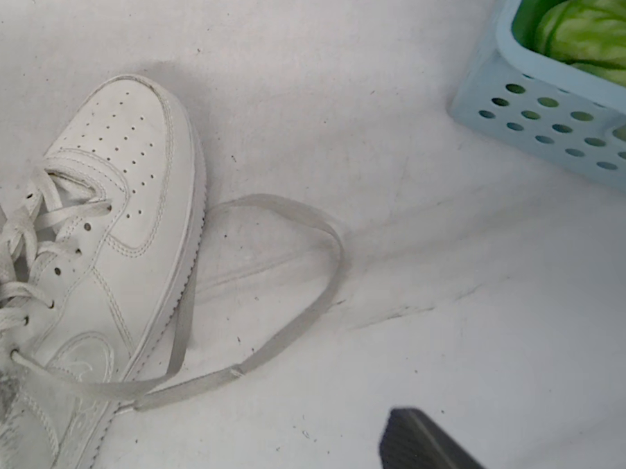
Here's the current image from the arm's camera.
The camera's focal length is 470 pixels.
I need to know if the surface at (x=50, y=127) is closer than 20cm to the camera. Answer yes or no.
no
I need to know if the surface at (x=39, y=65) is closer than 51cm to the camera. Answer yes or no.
yes
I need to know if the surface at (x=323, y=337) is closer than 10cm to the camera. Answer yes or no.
no
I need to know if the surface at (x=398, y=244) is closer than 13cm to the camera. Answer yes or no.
no
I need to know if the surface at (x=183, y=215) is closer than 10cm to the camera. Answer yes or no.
no
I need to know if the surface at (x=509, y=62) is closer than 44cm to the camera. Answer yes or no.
yes
